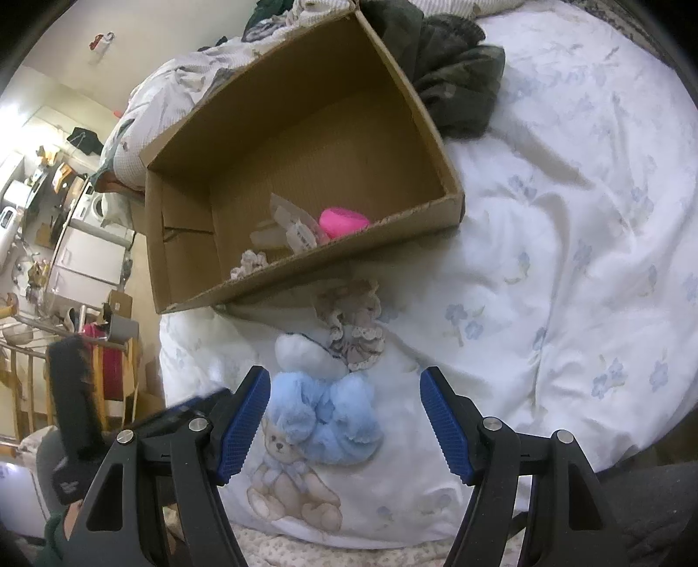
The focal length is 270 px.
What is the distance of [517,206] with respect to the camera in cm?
17.7

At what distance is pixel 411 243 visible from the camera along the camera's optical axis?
0.681 feet

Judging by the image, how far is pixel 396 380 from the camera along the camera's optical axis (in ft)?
0.63

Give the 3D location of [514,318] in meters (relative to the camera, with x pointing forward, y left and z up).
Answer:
(0.162, -0.117, -0.011)

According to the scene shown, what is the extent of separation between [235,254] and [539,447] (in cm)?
32.4

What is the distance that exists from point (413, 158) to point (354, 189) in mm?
61

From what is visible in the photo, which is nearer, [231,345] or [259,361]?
[259,361]

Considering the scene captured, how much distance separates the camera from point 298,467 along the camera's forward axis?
202 millimetres

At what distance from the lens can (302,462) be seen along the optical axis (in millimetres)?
202

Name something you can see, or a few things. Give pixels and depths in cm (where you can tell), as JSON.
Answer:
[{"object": "white floral quilt", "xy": [567, 218], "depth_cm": 14.3}, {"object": "blue fluffy scrunchie", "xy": [325, 415], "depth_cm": 17.7}, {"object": "white pom-pom", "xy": [306, 355], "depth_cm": 17.7}, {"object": "open cardboard box", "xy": [278, 100], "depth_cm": 20.7}, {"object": "small frilly scrunchie", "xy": [249, 264]}, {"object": "lace-trimmed scrunchie", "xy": [353, 331]}]

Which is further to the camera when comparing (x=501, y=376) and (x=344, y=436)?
(x=344, y=436)

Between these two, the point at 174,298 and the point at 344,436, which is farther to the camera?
the point at 174,298

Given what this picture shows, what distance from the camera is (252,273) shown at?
0.16 m

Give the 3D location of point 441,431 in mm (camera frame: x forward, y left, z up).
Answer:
(86, -35, -47)

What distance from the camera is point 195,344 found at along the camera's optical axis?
0.31 m

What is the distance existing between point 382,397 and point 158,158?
0.34m

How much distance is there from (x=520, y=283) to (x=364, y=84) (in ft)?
0.78

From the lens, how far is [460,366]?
6.59 inches
